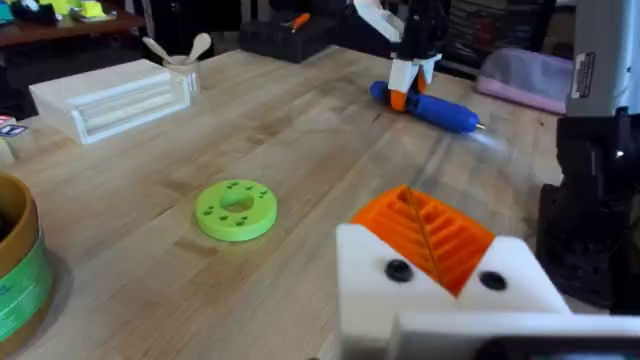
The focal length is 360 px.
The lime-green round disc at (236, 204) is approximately 9 centimeters in width.
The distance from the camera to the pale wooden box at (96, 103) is 52 centimeters.
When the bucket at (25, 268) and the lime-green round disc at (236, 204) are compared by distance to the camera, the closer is the bucket.
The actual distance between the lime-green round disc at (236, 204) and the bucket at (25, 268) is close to 20 centimeters.
